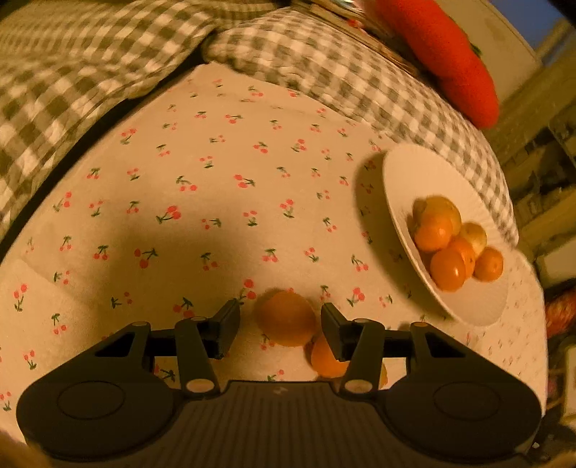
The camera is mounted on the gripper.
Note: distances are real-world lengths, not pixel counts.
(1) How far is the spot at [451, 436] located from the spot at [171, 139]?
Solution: 24.5 cm
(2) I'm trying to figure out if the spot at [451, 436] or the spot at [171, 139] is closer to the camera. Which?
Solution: The spot at [451, 436]
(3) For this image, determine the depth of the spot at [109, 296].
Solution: 13.7 cm
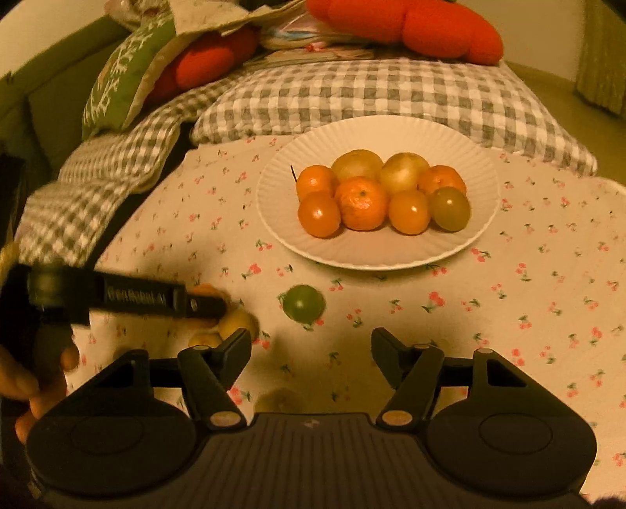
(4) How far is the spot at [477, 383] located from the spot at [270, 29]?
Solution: 68.6 cm
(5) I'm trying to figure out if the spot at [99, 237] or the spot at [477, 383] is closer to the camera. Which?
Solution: The spot at [477, 383]
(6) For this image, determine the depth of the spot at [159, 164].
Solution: 37.0 cm
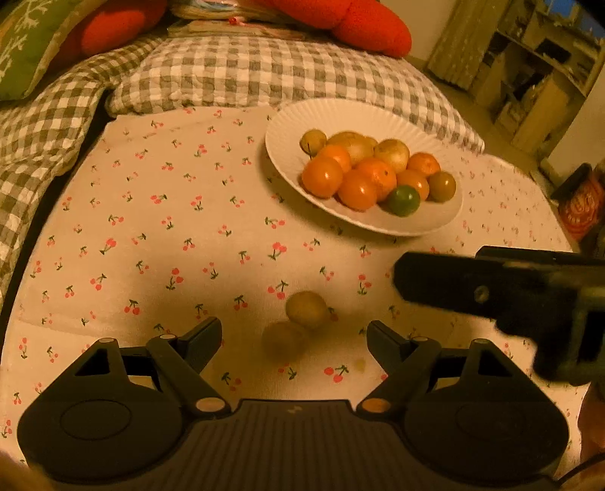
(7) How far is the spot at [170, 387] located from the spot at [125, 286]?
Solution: 15.8 cm
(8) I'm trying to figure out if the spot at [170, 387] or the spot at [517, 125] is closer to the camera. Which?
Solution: The spot at [170, 387]
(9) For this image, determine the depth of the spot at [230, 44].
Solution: 31.5 cm
